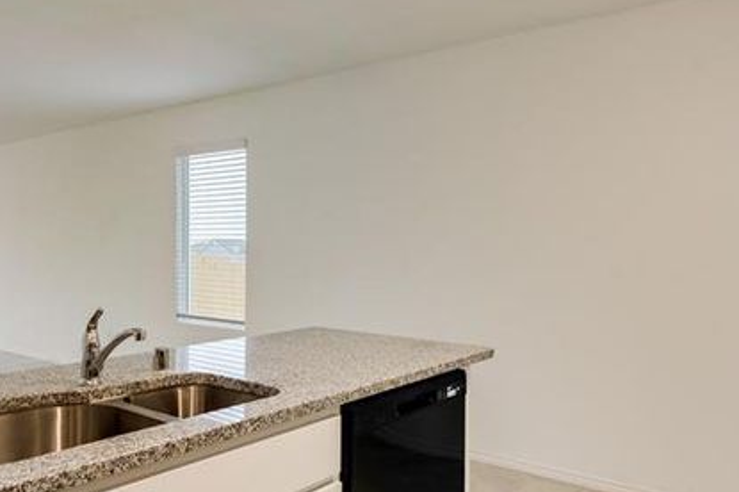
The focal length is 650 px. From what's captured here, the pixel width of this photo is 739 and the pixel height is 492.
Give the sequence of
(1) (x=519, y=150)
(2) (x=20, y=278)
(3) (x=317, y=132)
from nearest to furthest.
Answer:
(1) (x=519, y=150) → (3) (x=317, y=132) → (2) (x=20, y=278)

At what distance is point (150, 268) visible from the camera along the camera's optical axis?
6.19 metres

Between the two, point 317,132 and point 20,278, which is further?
point 20,278

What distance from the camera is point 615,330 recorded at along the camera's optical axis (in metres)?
3.53

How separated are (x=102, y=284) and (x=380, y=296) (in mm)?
3570

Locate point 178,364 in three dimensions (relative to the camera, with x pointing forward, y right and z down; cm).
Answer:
(206, -61, 38)

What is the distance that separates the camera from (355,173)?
465 centimetres

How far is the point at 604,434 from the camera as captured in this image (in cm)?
355

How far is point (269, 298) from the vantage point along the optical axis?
17.0 ft

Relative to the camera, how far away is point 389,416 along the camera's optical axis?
6.11 ft

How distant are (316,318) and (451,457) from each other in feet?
9.25

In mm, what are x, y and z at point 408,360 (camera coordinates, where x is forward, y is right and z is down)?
(2102, 123, 374)

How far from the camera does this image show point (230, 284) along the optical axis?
18.5 ft

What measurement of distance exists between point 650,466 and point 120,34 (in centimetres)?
386

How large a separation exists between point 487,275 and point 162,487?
2.97 m

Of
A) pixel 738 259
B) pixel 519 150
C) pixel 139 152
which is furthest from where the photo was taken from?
pixel 139 152

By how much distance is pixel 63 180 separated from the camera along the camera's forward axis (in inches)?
281

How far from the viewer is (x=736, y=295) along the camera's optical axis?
10.5ft

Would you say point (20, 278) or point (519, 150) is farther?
point (20, 278)

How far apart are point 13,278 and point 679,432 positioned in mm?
7384

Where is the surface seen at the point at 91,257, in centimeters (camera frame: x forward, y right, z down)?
(678, -292, 13)

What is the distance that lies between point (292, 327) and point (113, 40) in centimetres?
238
